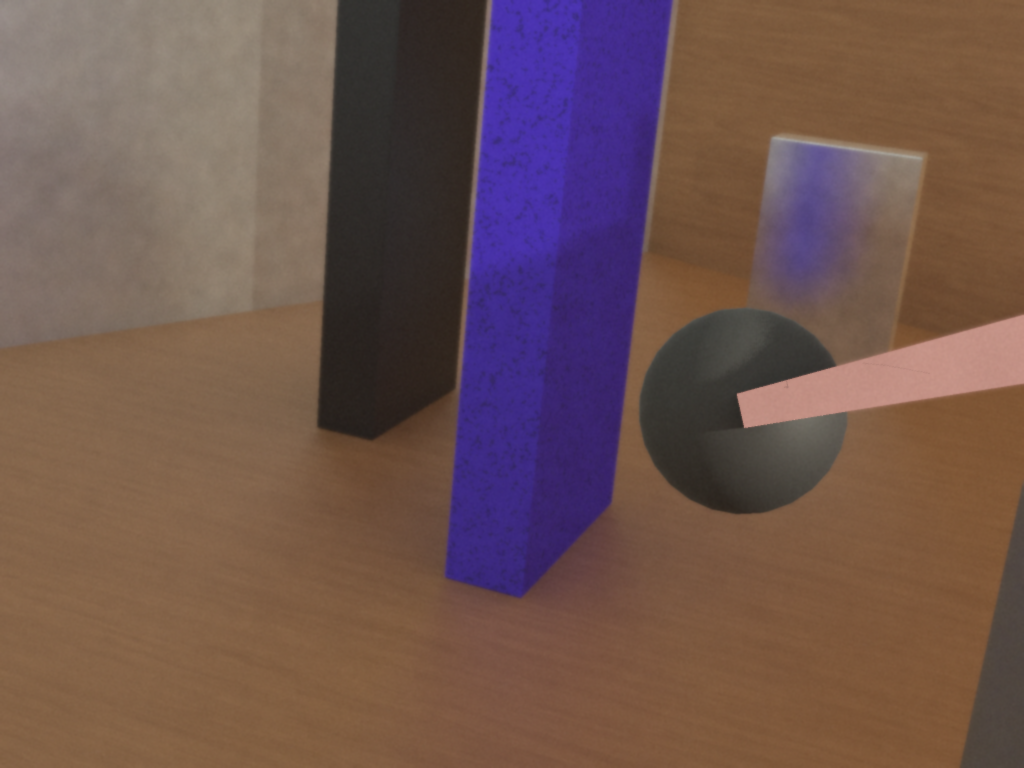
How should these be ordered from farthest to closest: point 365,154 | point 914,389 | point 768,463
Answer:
point 365,154 > point 768,463 > point 914,389

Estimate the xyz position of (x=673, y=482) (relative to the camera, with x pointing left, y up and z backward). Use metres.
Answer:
(-0.036, -0.022, -0.309)

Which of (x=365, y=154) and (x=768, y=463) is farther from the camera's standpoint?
(x=365, y=154)

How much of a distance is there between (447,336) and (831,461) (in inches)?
115.81

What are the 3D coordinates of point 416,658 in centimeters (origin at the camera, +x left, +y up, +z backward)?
(14.7, -42.1, -211.0)

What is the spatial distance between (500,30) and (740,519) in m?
1.14

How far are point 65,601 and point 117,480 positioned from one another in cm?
49.8

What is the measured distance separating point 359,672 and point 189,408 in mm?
1181

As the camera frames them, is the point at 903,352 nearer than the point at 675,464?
Yes

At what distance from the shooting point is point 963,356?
0.27 m

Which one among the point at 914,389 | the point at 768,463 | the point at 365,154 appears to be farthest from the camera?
the point at 365,154

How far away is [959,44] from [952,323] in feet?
2.75

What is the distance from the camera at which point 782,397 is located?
282 mm

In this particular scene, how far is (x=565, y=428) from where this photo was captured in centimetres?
236.5

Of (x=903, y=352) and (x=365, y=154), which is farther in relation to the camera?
(x=365, y=154)

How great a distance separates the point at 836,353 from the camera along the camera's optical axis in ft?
11.75

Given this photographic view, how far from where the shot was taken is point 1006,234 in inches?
160.91

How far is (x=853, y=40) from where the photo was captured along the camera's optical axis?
14.228 ft

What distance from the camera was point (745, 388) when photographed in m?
0.29

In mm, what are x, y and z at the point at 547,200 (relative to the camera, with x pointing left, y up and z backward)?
(-55, 283, -2124)

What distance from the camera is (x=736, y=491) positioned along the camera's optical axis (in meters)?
0.30

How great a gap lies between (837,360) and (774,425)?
3.39m

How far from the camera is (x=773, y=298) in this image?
11.839ft
